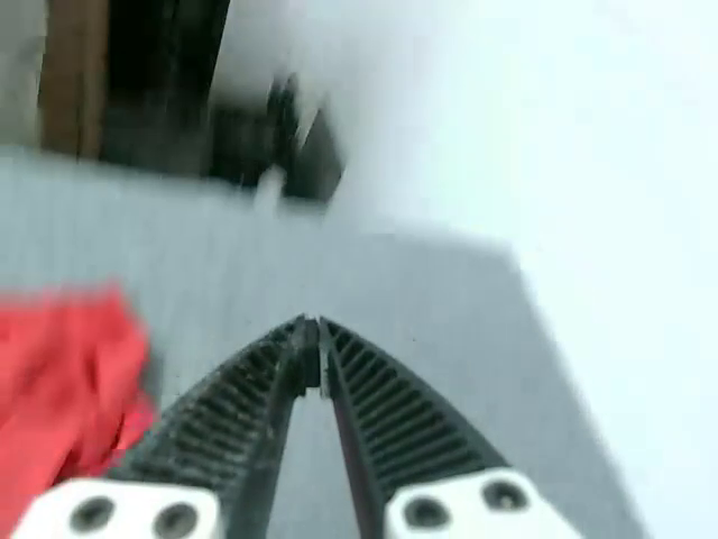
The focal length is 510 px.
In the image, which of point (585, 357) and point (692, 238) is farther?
point (585, 357)

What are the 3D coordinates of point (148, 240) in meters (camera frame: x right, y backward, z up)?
(-0.194, -0.487, 0.020)

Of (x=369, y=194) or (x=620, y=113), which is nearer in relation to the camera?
(x=620, y=113)

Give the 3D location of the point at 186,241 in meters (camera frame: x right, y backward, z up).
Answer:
(-0.162, -0.499, 0.020)

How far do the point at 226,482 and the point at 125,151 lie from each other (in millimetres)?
1719

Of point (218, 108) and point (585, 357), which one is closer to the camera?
point (585, 357)

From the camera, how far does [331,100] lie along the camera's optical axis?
4.035 feet

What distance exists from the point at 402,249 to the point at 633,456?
0.304m

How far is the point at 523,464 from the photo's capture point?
444 millimetres

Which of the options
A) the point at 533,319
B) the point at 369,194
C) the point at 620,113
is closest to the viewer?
the point at 620,113

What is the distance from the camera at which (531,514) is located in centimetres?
7.4

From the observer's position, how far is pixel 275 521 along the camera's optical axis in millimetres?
355

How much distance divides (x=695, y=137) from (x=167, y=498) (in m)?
0.494

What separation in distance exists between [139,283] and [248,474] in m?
0.406

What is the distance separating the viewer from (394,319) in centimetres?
51.2

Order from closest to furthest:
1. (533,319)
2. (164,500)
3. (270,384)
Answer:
(164,500)
(270,384)
(533,319)

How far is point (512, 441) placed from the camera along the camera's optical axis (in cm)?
45.6

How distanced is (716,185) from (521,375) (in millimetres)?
237

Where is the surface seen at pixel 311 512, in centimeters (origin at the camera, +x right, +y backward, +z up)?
(-2.9, -36.5, -17.9)

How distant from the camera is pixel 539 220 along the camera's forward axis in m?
0.598

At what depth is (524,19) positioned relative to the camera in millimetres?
623

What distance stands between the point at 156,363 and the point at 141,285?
80 millimetres

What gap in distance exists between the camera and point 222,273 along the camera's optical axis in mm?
486
